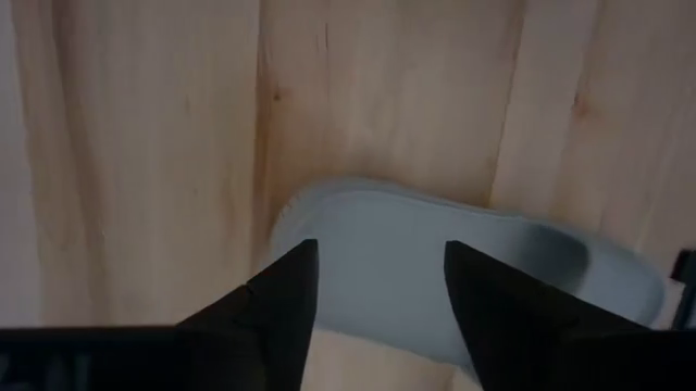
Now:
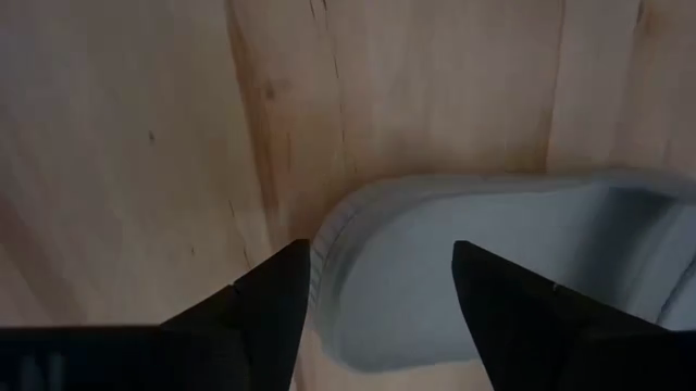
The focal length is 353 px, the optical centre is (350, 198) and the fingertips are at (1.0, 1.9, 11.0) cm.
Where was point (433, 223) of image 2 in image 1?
[381, 220]
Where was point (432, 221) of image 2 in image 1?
[380, 218]
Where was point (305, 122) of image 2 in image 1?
[298, 124]
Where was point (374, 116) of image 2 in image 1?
[350, 130]
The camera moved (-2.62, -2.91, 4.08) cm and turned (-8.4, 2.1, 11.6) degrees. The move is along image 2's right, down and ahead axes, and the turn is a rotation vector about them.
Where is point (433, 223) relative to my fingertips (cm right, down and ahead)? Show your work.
In image 1: (381, 220)
Lens distortion: small
Corrected for the turn = (381, 220) rotated by (8.4, -2.1, -11.6) degrees = (367, 163)
Shift in x = 367 − 433 = -66 px
Pixels from centre = 367 − 350 = 17 px
Depth = (focal length × move right − pixels from centre × move ahead) / shift = (353 × (-2.62) − 17 × 4.08) / (-66) = (-924.86 − 69.36) / (-66) = -994.22 / (-66) = 15.1 cm
Right of the camera = (x − centre x) × depth / focal length = (433 − 350) × 15.1 / 353 = 3.6 cm
Down from the camera = (y − centre y) × depth / focal length = (223 − 198) × 15.1 / 353 = 1.1 cm
From the fingertips = (right, down, depth) − fingertips = (3.6, 1.1, 15.1) − (1.0, 1.9, 11.0) = (2.6, -0.8, 4.1) cm
If I closed now, would that point be between the fingertips? no
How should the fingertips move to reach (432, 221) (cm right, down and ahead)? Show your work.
In image 1: (380, 218)
Lens distortion: small
Corrected for the turn = (380, 218) rotated by (8.4, -2.1, -11.6) degrees = (365, 161)
Shift in x = 365 − 432 = -67 px
Pixels from centre = 365 − 350 = 15 px
Depth = (focal length × move right − pixels from centre × move ahead) / shift = (353 × (-2.62) − 15 × 4.08) / (-67) = (-924.86 − 61.2) / (-67) = -986.06 / (-67) = 14.7 cm
Right of the camera = (x − centre x) × depth / focal length = (432 − 350) × 14.7 / 353 = 3.4 cm
Down from the camera = (y − centre y) × depth / focal length = (221 − 198) × 14.7 / 353 = 1.0 cm
From the fingertips = (right, down, depth) − fingertips = (3.4, 1.0, 14.7) − (1.0, 1.9, 11.0) = (2.4, -0.9, 3.7) cm
If I closed now, would that point be between the fingertips? no
